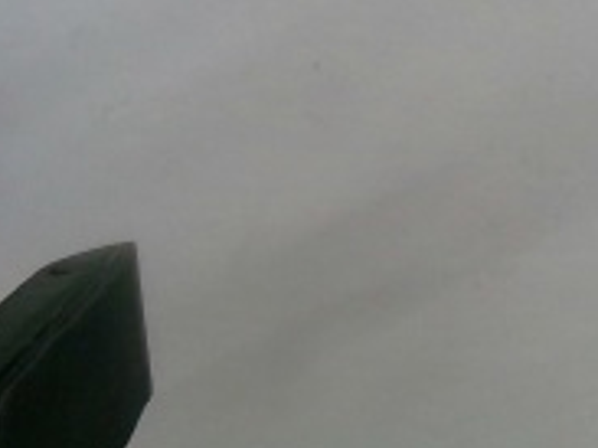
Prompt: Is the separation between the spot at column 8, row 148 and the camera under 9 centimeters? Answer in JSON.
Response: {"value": false}

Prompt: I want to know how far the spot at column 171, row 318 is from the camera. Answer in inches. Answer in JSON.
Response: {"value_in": 7.8}

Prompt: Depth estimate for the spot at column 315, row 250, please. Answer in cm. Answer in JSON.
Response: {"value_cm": 19.5}

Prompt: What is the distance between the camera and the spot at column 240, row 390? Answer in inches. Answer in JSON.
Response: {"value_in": 7.8}

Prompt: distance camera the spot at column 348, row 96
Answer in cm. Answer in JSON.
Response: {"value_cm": 19.4}

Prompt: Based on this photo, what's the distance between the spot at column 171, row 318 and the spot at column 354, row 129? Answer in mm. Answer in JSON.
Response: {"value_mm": 72}

